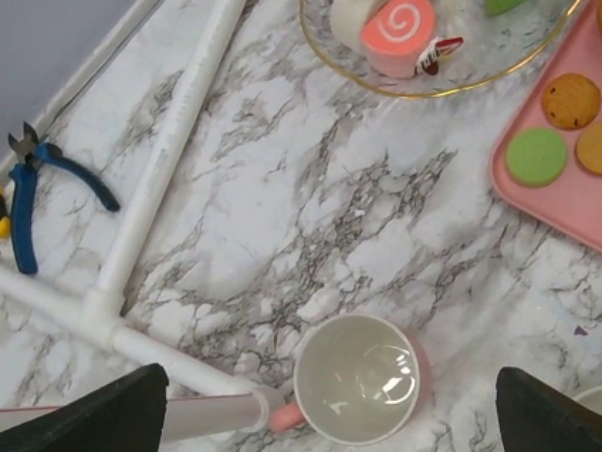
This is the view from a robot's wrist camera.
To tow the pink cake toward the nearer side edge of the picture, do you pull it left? No.
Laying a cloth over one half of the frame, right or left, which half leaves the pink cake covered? Right.
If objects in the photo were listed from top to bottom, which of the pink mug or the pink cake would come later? The pink mug.
